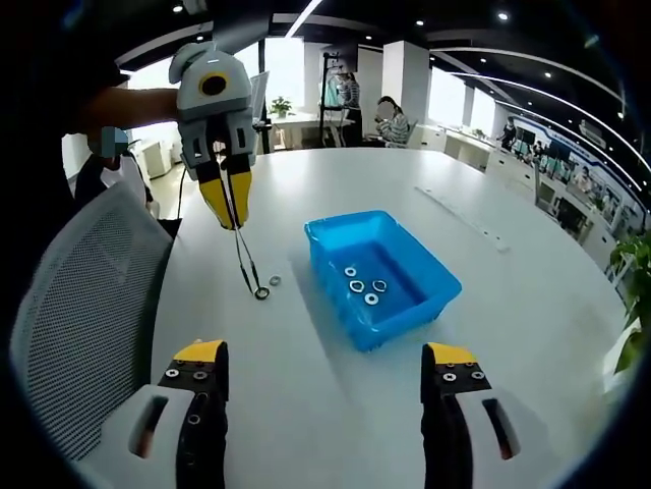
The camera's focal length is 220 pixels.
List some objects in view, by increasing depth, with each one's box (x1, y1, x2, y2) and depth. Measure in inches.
metal washer: [364, 292, 379, 306], 9.5 in
metal washer: [254, 286, 271, 301], 9.6 in
metal washer: [372, 280, 387, 293], 10.0 in
metal washer: [349, 280, 364, 293], 10.0 in
blue plastic tray: [305, 211, 462, 351], 10.2 in
white plastic strip: [414, 186, 510, 253], 14.0 in
green potted plant: [270, 97, 293, 118], 103.6 in

